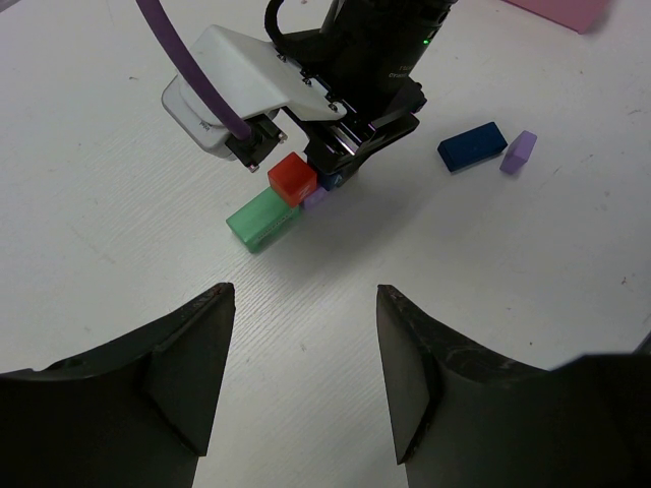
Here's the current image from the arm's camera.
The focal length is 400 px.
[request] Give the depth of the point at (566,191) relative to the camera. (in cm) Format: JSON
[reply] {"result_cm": 38.9}
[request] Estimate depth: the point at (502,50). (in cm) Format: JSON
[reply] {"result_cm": 43.1}
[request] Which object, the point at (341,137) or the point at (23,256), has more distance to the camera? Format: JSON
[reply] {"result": "point at (23,256)"}
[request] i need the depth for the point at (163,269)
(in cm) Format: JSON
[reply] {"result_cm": 36.5}
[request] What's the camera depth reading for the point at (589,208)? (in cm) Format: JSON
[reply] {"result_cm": 38.4}
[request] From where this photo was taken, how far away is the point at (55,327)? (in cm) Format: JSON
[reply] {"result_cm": 35.1}
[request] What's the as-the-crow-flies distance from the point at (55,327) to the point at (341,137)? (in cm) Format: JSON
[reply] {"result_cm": 30.9}
